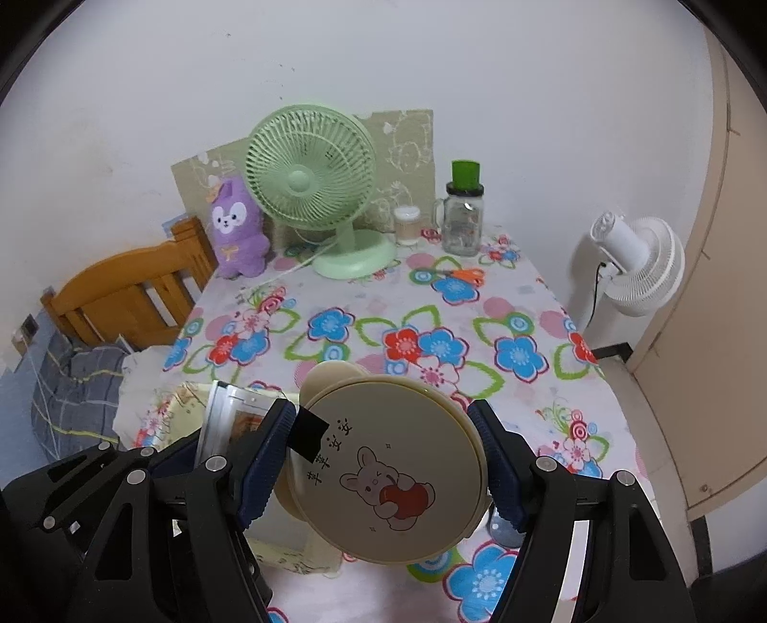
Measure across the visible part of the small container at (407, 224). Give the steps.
Actual size ≈ 8.7 cm
Edges: (407, 205), (407, 246)
Size in pixels = 246 - 205 = 41 px
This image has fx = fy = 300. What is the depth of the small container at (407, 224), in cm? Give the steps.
Distance from the camera = focal length * actual size / size in pixels = 300 * 8.7 / 41 = 63.7 cm
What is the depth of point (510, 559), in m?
0.201
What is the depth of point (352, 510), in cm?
9.1
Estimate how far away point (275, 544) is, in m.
0.231
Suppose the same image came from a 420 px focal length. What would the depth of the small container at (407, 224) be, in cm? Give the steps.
Distance from the camera = focal length * actual size / size in pixels = 420 * 8.7 / 41 = 89.1 cm
